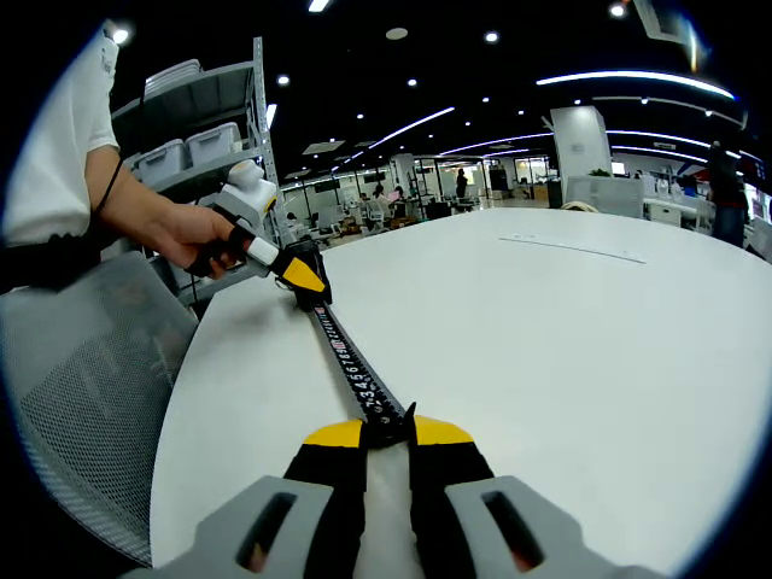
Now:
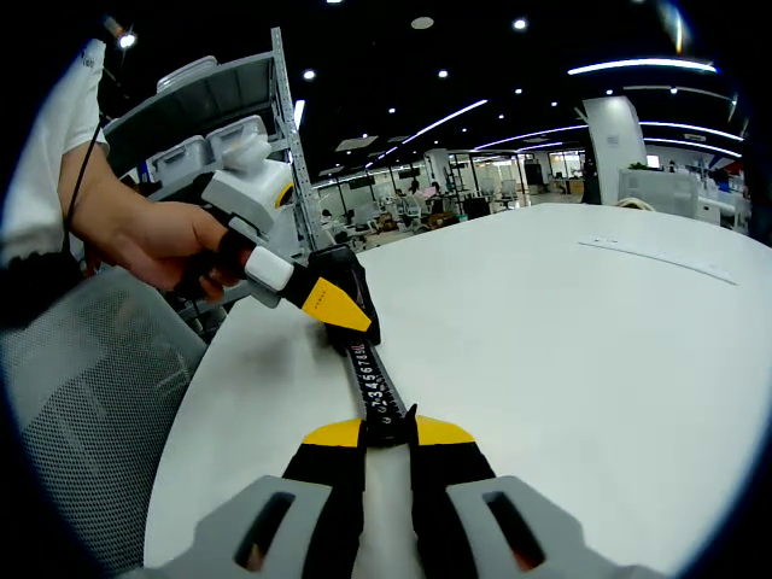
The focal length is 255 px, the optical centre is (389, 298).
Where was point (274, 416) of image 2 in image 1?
[262, 345]
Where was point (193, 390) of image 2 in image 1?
[195, 346]
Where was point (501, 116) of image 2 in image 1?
[467, 123]
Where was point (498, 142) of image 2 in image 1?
[464, 148]
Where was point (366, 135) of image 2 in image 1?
[333, 140]
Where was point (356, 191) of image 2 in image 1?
[321, 194]
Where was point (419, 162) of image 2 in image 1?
[384, 166]
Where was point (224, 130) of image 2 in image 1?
[203, 136]
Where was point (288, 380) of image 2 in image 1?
[270, 328]
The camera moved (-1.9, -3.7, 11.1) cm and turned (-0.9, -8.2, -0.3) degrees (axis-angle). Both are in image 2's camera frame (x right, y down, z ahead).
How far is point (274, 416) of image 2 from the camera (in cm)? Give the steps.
Same point in image 1: (262, 345)
Lens distortion: too large to triangulate
Estimated depth ~ 15.2 cm
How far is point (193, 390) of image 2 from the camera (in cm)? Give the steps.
Same point in image 1: (195, 346)
Lens distortion: too large to triangulate
Estimated depth ~ 20.0 cm
